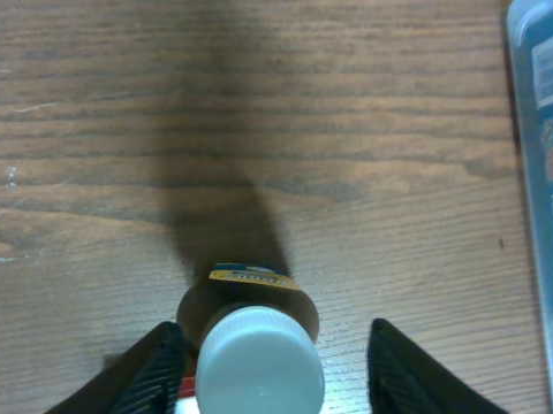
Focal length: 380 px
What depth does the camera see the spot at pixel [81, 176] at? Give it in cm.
18cm
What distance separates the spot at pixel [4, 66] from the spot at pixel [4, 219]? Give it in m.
0.08m
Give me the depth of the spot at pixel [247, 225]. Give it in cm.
19cm
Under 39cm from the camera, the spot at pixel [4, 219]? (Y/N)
Y
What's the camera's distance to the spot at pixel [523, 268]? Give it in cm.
22cm
